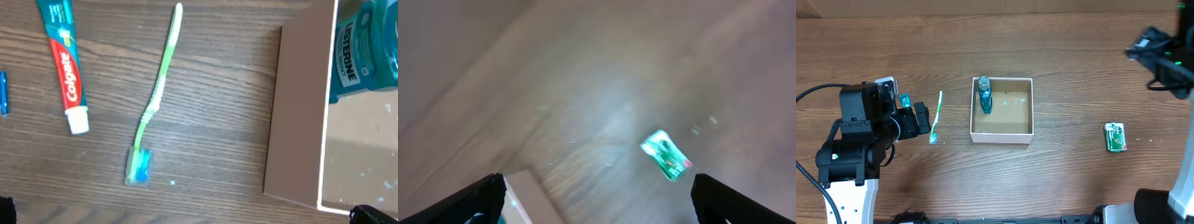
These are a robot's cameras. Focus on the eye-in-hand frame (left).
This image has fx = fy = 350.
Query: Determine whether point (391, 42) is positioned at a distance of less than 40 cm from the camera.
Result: yes
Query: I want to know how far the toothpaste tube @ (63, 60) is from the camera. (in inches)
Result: Maybe 12.4 in.
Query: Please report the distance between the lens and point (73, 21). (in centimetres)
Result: 33.2 cm from the camera.
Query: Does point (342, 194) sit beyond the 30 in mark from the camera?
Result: no
